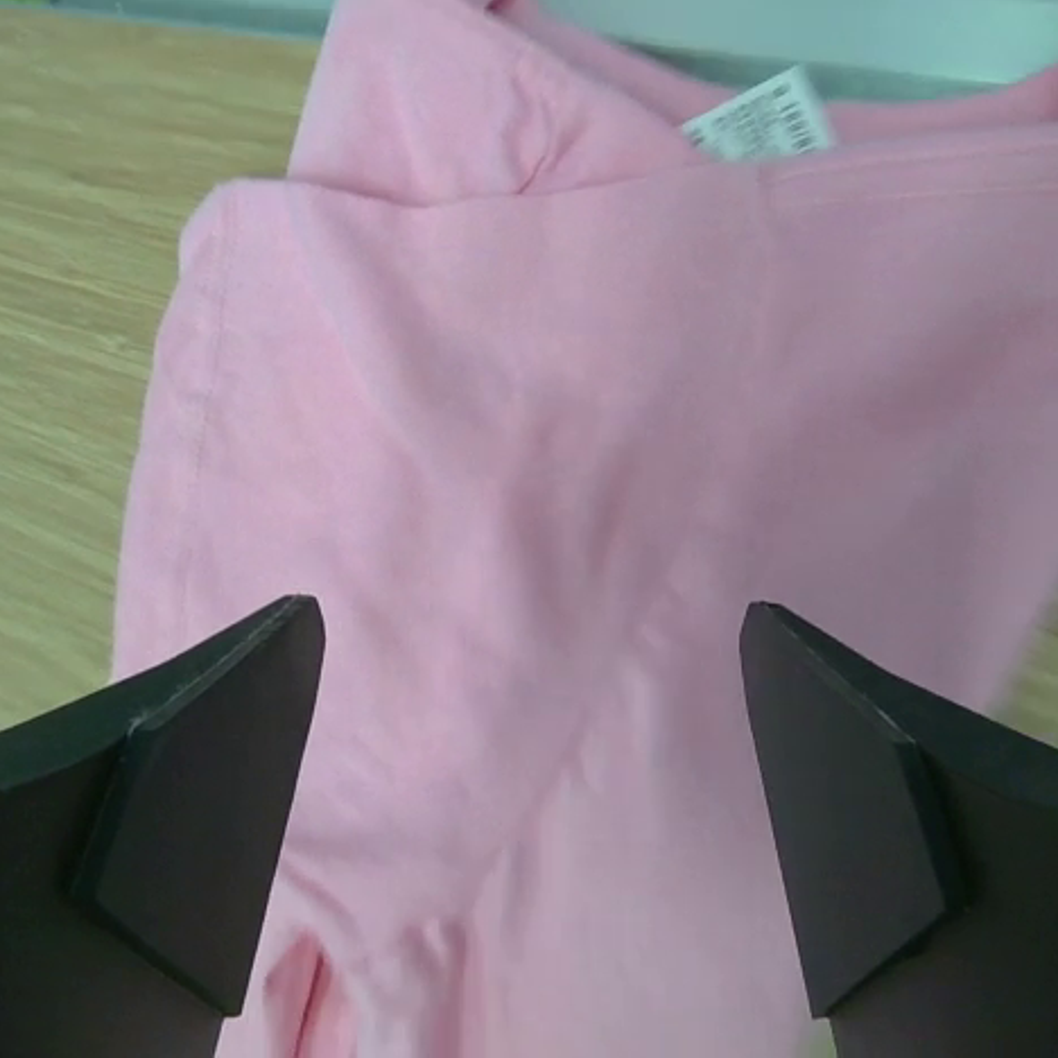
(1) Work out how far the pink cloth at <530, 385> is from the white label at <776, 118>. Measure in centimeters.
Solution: 8.6cm
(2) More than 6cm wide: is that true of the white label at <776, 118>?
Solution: no
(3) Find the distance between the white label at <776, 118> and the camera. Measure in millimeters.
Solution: 206mm
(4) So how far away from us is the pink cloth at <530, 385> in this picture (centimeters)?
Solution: 22.7cm
